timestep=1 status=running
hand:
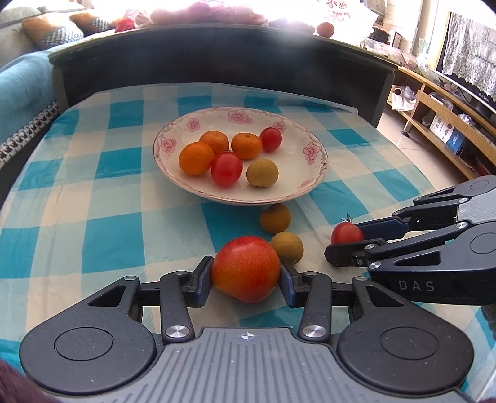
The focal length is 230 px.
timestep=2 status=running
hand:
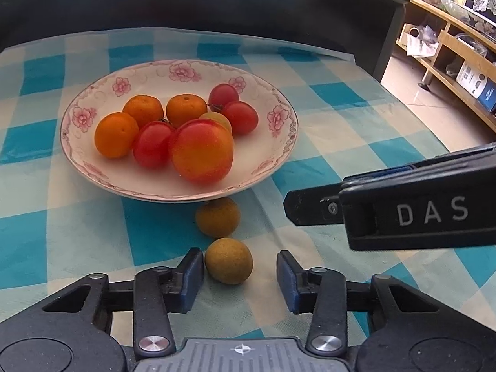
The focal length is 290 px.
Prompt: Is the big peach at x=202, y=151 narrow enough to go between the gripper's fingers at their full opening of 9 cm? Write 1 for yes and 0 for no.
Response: 1

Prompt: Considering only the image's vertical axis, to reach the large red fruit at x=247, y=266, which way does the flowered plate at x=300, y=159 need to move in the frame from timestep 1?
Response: down

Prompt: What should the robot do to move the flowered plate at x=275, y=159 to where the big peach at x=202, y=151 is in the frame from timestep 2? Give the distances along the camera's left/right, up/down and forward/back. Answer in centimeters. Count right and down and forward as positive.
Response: [-4.5, -0.3, -1.9]

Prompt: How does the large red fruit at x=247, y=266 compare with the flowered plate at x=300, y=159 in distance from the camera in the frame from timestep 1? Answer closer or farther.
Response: closer

